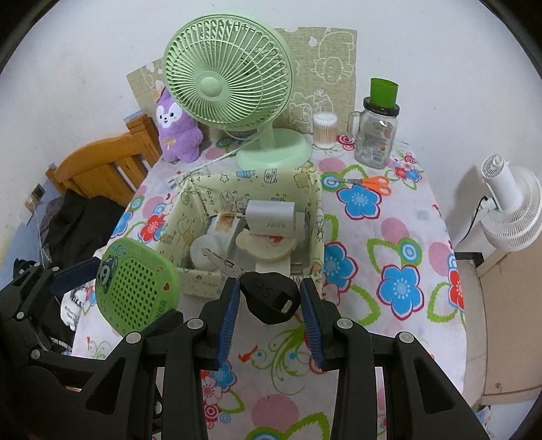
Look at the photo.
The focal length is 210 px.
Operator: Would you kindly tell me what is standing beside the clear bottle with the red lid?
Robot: The bottle's lid is green, not red.
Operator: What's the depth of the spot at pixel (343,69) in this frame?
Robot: around 33.9 centimeters
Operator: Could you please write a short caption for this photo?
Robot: A black gripper reaches over a flower-patterned table holding an open box and assorted household items.
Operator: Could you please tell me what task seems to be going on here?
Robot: Possibly picking up or sorting objects
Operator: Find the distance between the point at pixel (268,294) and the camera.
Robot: around 11.9 centimeters
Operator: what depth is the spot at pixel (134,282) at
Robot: around 12.3 centimeters
